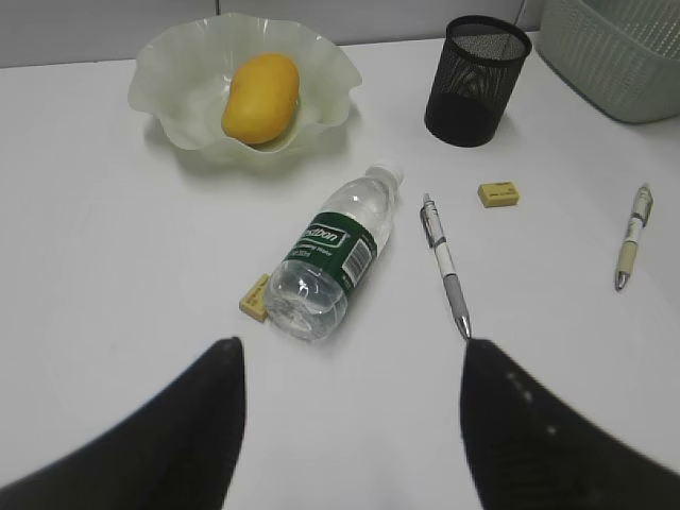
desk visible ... 1
